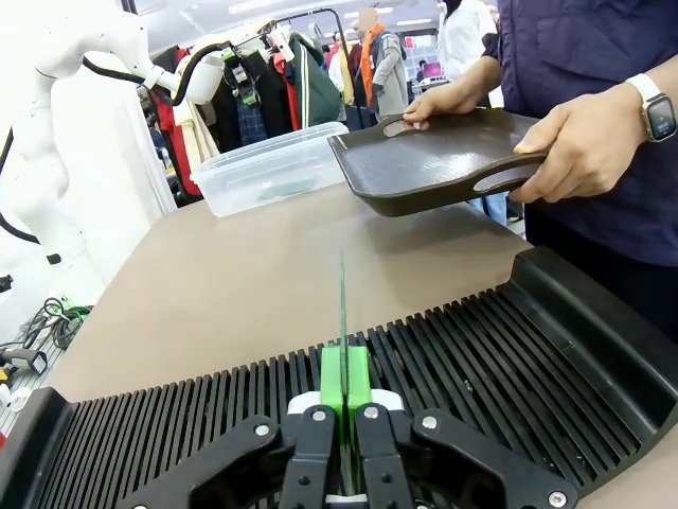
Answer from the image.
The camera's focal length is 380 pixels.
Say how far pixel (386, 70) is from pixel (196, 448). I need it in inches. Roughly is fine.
125 in

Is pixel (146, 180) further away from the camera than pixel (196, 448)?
Yes

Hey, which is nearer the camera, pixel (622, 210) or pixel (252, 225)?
Pixel (622, 210)

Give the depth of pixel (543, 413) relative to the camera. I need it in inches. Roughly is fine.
7 in

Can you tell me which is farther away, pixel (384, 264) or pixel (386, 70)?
Pixel (386, 70)

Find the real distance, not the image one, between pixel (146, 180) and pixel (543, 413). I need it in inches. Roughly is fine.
83 in

